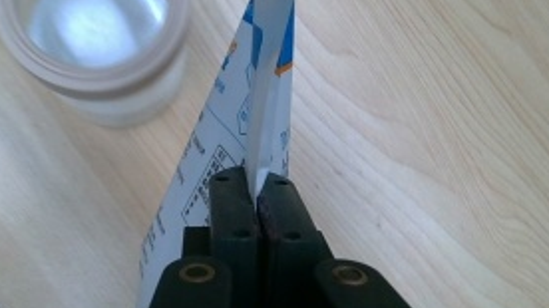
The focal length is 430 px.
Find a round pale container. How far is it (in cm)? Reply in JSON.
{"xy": [90, 6], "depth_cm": 20.6}
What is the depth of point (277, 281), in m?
0.080
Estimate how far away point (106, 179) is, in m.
0.259
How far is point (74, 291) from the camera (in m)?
0.256
